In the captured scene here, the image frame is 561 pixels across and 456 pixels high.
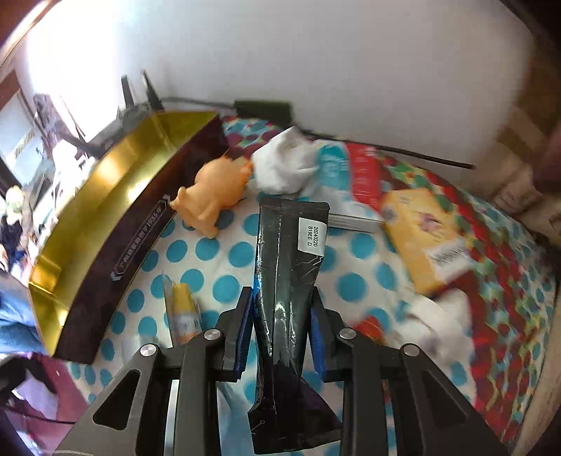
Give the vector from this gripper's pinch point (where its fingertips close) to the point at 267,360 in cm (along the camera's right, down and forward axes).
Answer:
(-0.7, 2.2, -4.0)

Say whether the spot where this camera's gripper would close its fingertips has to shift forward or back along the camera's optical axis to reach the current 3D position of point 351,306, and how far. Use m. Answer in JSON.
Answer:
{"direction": "forward", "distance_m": 0.023}

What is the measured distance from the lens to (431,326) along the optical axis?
0.11 metres

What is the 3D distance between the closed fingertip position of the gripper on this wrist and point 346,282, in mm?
62

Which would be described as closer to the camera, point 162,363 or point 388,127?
point 162,363

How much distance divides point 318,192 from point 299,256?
10.1cm

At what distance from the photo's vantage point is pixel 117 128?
0.30 m

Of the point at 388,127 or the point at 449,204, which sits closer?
the point at 449,204

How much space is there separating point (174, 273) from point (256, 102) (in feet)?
0.88

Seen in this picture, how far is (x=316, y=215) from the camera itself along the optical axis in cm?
10.6

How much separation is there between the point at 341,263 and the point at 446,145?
8.02 inches

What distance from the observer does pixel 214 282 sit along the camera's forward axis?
174 mm

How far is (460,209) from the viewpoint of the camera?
0.605ft

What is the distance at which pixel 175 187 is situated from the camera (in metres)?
0.20

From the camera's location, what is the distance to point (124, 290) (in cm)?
17.3

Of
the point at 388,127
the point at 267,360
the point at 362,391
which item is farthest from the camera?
the point at 388,127

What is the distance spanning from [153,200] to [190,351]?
0.542ft

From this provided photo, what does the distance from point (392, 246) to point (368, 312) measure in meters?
0.06

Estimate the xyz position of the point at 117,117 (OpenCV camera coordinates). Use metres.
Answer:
(-0.319, -0.236, 0.287)

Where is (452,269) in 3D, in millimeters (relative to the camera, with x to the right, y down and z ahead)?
(131, 25, 123)

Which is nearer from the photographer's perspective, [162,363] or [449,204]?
[162,363]

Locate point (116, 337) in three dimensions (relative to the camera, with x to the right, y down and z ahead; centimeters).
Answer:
(-16.1, 10.0, 15.1)

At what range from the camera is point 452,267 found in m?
0.12

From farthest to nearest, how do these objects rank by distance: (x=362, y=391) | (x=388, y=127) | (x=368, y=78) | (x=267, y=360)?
(x=388, y=127)
(x=368, y=78)
(x=267, y=360)
(x=362, y=391)

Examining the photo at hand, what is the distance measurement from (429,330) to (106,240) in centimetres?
25.5

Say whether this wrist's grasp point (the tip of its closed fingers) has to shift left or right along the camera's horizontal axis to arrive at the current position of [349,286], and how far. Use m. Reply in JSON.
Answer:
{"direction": "right", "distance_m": 0.054}

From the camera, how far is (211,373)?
60 millimetres
